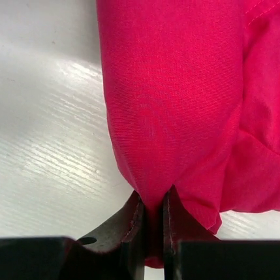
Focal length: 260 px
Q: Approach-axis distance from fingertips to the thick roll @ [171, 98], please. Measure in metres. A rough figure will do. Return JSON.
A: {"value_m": 0.03}
